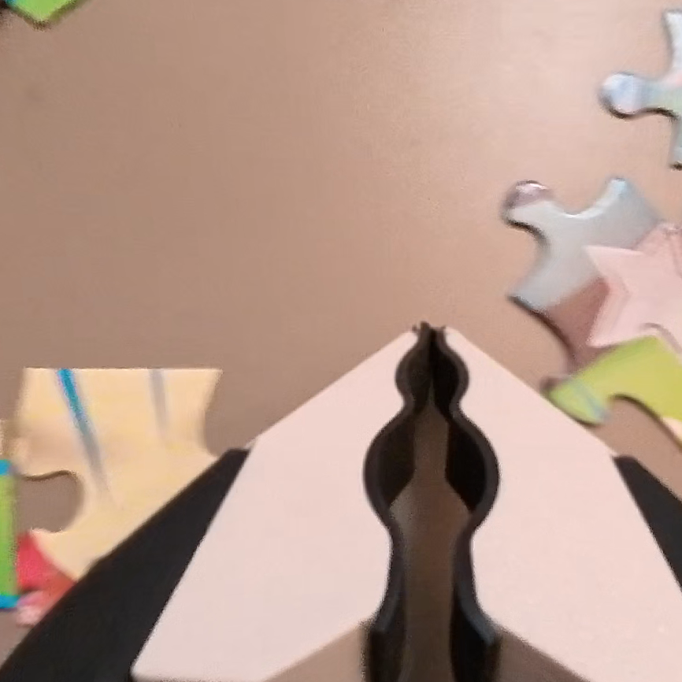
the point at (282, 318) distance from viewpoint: 161 millimeters.
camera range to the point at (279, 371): 158 millimeters.
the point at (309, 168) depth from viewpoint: 168 millimeters.
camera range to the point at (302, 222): 165 millimeters.
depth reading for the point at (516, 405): 101 millimeters.
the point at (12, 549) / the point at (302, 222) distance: 102 millimeters.
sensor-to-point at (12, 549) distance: 156 millimeters.
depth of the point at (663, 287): 151 millimeters.
